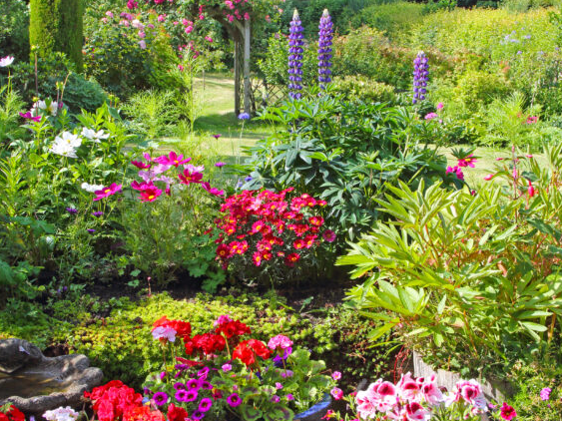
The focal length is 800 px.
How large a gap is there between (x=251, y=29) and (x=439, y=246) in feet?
34.8

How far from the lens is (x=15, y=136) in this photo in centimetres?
490

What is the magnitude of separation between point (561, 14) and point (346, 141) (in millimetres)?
13379

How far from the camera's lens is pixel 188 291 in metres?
3.67

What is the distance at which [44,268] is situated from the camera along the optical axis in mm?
3725

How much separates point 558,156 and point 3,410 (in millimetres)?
2161

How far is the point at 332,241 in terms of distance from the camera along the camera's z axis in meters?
3.60

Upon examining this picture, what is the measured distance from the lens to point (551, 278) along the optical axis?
272cm

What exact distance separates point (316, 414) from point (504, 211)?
3.19ft

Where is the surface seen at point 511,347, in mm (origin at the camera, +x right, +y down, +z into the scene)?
(791, 471, 2757)

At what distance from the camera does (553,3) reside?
828 inches

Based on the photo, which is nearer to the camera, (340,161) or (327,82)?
(340,161)

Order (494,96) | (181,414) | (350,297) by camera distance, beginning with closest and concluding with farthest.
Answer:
1. (181,414)
2. (350,297)
3. (494,96)

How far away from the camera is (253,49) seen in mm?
17938

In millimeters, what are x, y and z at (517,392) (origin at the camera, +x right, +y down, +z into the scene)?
(774, 596, 2629)

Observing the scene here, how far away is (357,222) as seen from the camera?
3546mm

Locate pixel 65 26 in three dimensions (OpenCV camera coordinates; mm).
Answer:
(-2704, -2309, 10096)

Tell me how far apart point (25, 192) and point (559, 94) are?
10.3 meters

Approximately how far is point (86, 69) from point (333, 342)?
917cm

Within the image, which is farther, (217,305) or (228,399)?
(217,305)

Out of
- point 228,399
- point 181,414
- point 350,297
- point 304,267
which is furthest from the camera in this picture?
point 304,267

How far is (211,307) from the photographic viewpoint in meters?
3.25

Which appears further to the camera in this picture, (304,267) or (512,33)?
(512,33)
